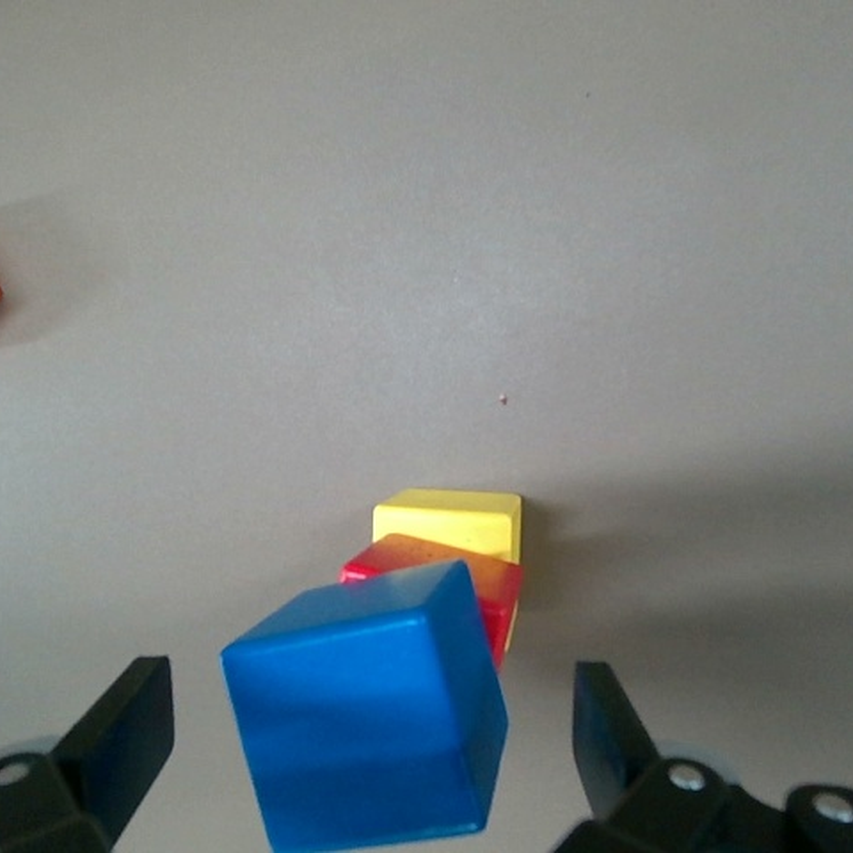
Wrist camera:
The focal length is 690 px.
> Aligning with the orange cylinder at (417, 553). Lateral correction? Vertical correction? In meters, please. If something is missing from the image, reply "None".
None
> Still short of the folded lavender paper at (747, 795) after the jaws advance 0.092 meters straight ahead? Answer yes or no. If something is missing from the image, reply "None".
None
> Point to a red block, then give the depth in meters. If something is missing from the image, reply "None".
(498, 601), 0.202 meters
